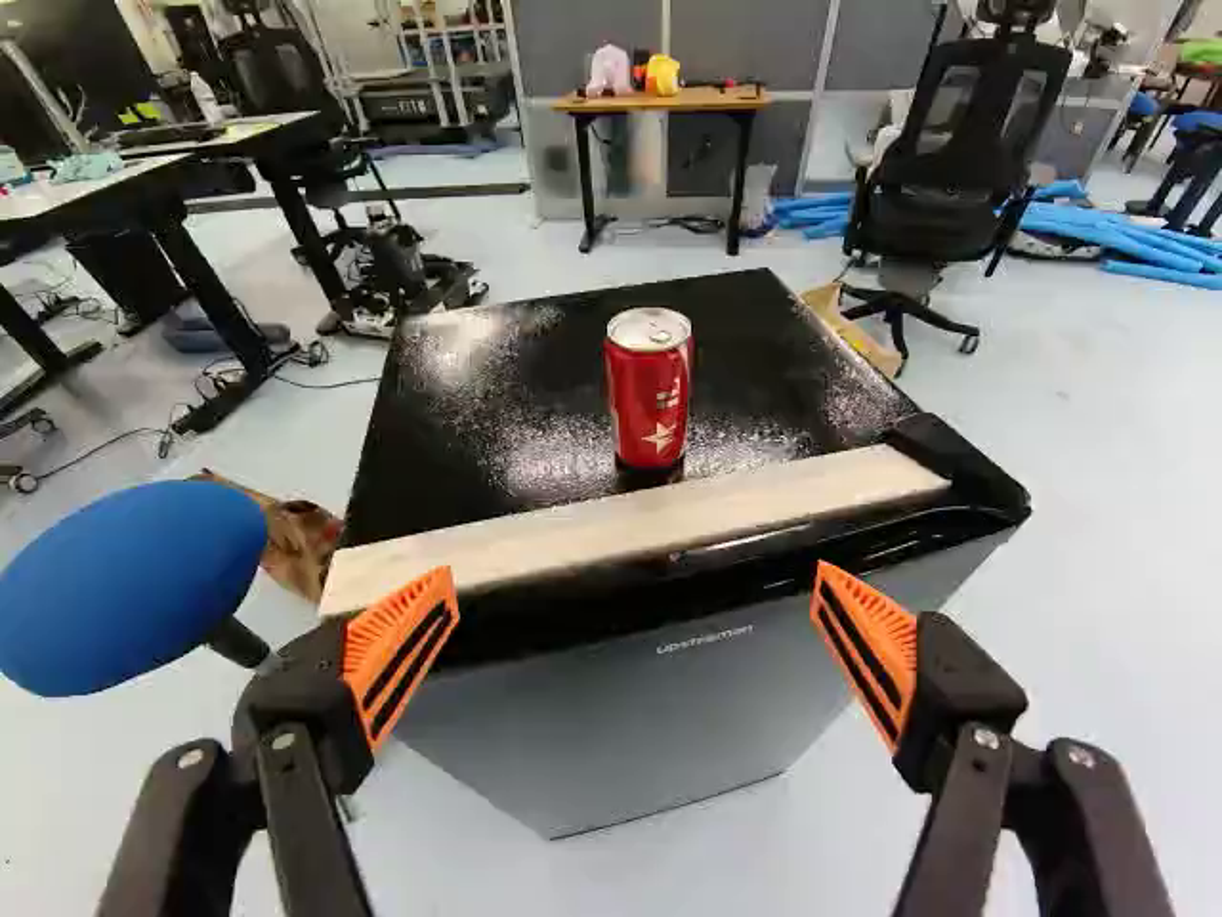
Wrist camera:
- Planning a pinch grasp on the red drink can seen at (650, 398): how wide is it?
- Just about 5.5 centimetres.
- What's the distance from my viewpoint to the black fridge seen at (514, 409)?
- 40.2 centimetres, roughly.
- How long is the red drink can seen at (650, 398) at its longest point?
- Looks like 11.6 centimetres.
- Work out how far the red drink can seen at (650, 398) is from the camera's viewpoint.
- 30.0 centimetres, roughly.
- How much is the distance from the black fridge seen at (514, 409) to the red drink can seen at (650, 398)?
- 15.4 centimetres or so.
